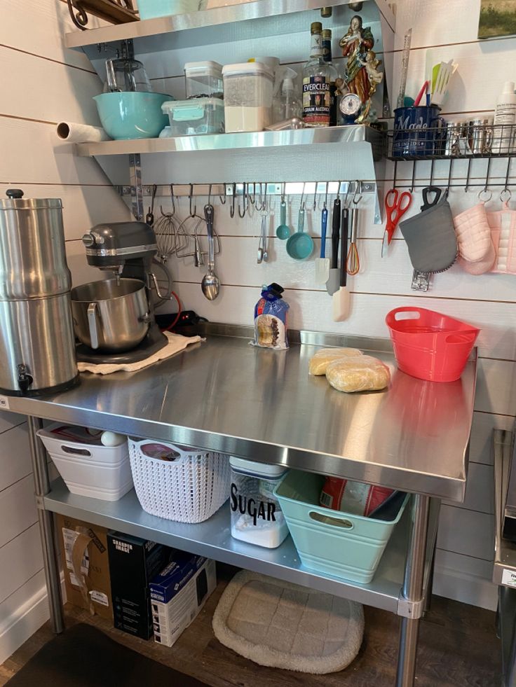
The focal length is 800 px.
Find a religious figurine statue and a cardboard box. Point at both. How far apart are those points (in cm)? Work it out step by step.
Religious figurine statue: at (361, 64), depth ~ 225.1 cm
Cardboard box: at (134, 580), depth ~ 254.2 cm
Difference in the image plane ~ 168.6 cm
Depth difference = 254.2 - 225.1 = 29.1 cm
Total distance = sqrt(difference in the image plane**2 + depth difference**2) = sqrt(168.6**2 + 29.1**2) = 171.1 cm
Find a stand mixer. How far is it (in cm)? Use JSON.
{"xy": [125, 268], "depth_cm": 266.7}
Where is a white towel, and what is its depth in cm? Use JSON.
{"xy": [140, 365], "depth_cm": 246.2}
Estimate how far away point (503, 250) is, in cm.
234.2
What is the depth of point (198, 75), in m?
2.419
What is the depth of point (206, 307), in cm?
284.0
